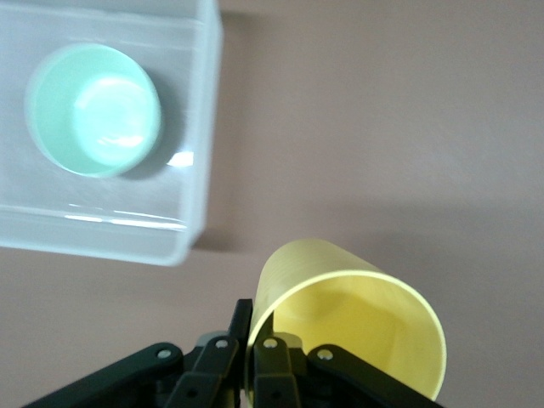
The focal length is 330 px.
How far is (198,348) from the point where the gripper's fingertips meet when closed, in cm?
4.8

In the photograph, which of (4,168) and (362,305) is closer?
(362,305)

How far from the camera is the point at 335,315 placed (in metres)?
0.208

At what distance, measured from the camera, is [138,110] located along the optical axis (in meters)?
0.344

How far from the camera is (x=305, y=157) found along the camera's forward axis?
347mm

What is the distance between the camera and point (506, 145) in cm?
34.3

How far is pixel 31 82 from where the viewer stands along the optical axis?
0.345 meters

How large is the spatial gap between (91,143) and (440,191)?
0.375 meters

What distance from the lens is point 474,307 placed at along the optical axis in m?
0.358

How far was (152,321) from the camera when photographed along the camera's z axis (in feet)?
1.196

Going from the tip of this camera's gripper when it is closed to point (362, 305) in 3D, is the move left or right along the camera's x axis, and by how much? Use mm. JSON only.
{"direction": "right", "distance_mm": 63}

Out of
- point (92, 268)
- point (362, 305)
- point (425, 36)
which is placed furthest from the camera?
point (92, 268)

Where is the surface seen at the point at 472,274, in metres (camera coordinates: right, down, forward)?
(0.215, 0.072, 0.355)

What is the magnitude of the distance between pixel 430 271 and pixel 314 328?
0.674 feet

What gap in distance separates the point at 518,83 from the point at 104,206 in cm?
45.5

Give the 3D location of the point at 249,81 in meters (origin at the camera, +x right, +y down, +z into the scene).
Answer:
(-0.026, -0.131, 0.341)

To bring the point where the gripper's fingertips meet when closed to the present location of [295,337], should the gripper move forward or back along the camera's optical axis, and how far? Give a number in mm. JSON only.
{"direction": "back", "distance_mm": 34}

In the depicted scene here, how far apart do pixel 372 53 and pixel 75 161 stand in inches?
12.75

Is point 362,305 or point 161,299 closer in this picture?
point 362,305

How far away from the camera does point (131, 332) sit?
36.6 cm

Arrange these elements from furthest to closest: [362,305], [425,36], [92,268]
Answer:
[92,268] > [425,36] > [362,305]

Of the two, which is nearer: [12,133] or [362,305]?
[362,305]

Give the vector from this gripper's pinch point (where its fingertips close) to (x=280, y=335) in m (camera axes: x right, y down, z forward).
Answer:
(0.013, -0.009, -0.027)

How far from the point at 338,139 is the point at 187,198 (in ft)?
0.563

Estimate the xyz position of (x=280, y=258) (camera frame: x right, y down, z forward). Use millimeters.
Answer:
(4, 30, 191)

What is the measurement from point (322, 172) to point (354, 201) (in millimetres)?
46

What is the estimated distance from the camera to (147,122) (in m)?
0.345
